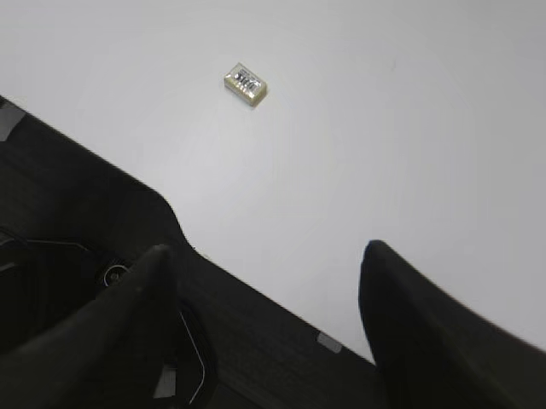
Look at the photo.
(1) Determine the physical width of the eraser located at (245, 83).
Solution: 2.2 centimetres
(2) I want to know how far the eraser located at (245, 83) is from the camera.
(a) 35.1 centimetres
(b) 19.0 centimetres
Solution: (a)
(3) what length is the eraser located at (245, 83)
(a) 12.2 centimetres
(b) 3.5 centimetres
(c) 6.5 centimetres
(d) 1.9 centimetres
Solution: (b)
